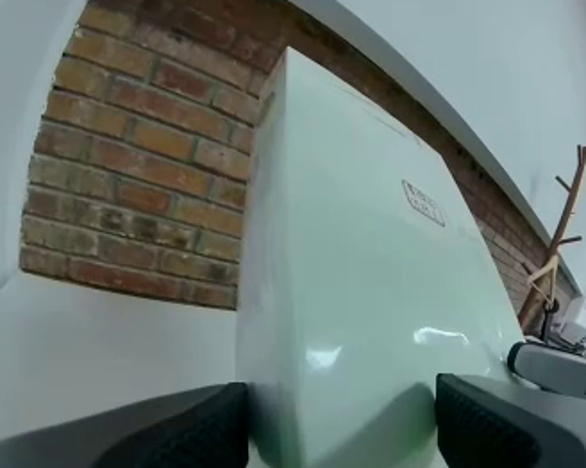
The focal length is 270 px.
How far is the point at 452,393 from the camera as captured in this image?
0.07 meters

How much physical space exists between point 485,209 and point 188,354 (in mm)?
1162

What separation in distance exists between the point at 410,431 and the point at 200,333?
0.52 metres

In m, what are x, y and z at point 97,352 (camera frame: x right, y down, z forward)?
(-0.305, 0.174, 0.357)

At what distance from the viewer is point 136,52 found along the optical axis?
1.397 ft

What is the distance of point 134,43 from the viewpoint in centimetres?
41.9

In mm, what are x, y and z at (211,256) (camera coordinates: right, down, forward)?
(-178, 47, 591)

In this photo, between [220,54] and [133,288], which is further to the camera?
[133,288]

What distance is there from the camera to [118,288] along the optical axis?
0.53 metres

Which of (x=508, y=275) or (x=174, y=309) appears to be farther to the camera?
(x=508, y=275)

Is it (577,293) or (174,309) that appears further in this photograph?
(577,293)

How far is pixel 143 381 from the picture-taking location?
0.35m

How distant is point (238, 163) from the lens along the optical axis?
1.840ft

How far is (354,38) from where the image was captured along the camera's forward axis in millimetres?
484

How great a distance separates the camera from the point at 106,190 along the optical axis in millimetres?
474

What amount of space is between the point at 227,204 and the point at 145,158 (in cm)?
18.5

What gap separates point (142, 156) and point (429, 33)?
24.80 inches

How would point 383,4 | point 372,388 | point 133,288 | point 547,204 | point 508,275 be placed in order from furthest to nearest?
point 508,275, point 547,204, point 133,288, point 383,4, point 372,388

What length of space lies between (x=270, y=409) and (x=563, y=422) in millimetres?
74

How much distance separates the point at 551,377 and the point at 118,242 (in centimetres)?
63.9

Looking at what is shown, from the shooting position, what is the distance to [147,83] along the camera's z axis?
451mm

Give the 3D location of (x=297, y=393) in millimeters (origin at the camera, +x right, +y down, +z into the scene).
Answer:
(0, 42, 64)

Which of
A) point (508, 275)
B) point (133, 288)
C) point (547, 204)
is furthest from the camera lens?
point (508, 275)
